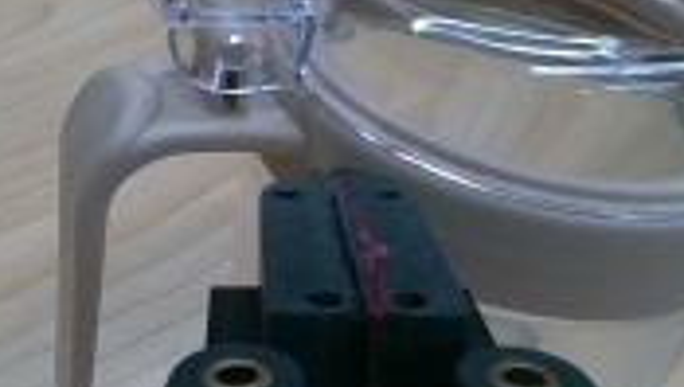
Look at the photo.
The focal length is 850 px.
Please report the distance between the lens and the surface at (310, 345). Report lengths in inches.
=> Roughly 3.1 inches.
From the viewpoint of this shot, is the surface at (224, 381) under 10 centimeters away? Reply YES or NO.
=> YES.
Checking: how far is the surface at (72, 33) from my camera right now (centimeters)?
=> The surface at (72, 33) sits about 27.6 centimeters away.
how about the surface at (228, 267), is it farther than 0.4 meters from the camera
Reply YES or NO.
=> NO.
